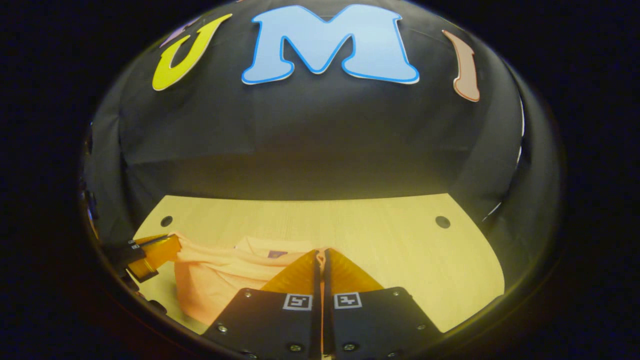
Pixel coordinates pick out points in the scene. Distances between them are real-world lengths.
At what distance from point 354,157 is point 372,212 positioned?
0.582 feet

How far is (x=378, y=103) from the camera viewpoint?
0.886 feet

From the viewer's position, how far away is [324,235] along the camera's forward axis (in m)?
0.349

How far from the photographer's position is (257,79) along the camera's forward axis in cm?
23.0

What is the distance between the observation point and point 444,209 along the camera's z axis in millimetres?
401

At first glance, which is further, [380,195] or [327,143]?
[380,195]

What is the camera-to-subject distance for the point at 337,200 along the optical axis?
45.6 cm

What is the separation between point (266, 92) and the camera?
0.252 m

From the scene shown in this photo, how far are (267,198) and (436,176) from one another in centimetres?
52.4

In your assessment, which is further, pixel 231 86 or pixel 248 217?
pixel 248 217

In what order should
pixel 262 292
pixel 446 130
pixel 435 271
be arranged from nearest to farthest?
pixel 262 292, pixel 435 271, pixel 446 130

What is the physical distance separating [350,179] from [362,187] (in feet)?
0.164

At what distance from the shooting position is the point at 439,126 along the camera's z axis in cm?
29.7

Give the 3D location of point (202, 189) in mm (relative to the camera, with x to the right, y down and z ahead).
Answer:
(-373, 20, 404)

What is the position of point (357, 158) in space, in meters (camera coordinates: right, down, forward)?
(0.086, -0.067, 0.361)

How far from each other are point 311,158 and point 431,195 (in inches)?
17.40

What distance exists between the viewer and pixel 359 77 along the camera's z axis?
23.3cm

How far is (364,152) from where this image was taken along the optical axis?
0.349 m

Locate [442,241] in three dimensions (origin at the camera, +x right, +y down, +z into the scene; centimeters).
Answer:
(31.2, 16.7, 29.7)

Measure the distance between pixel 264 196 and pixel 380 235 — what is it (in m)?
0.328

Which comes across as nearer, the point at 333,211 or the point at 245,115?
the point at 245,115

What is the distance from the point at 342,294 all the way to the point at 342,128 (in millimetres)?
314

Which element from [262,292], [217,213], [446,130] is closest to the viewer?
[262,292]
